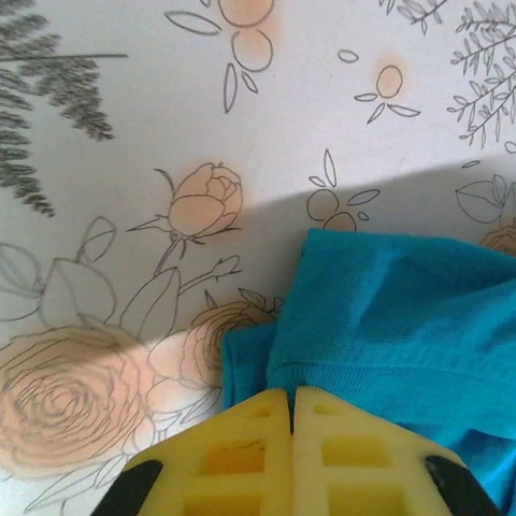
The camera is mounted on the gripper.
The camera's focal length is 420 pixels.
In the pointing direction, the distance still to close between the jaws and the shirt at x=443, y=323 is 26 mm.
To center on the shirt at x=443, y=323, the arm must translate right.
